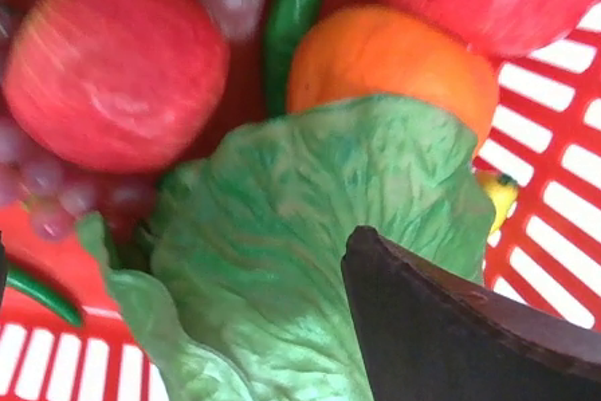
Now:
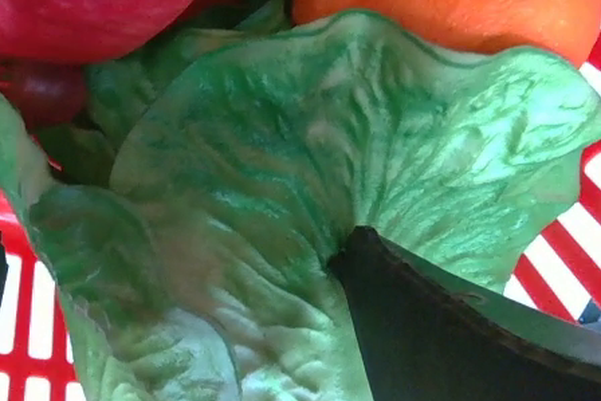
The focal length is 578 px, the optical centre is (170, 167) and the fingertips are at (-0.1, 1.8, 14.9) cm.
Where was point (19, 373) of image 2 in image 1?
out of view
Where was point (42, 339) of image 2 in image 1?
out of view
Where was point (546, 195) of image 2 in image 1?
[478, 209]
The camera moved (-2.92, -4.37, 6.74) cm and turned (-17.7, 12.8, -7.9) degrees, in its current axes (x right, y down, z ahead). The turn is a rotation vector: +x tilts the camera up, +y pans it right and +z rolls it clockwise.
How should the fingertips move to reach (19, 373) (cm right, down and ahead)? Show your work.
Match in image 1: out of view, so can't triangulate
Depth by eye ≈ 20.4 cm
Right of the camera = (x - centre x) × depth / focal length = (19 - 170) × 20.4 / 578 = -5.3 cm
Down from the camera = (y - centre y) × depth / focal length = (373 - 167) × 20.4 / 578 = 7.3 cm
Offset = (right, down, depth) - fingertips = (-5.3, 7.3, 20.4) - (-0.1, 1.8, 14.9) = (-5.2, 5.5, 5.5) cm
Would closing now pinch that exact spot? no
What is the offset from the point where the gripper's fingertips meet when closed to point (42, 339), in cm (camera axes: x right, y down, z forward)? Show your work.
Match in image 1: out of view, so can't triangulate
Depth by eye ≈ 22.0 cm
Right of the camera = (x - centre x) × depth / focal length = (42 - 170) × 22.0 / 578 = -4.9 cm
Down from the camera = (y - centre y) × depth / focal length = (339 - 167) × 22.0 / 578 = 6.5 cm
Offset = (right, down, depth) - fingertips = (-4.9, 6.5, 22.0) - (-0.1, 1.8, 14.9) = (-4.8, 4.7, 7.1) cm
Would closing now pinch that exact spot? no
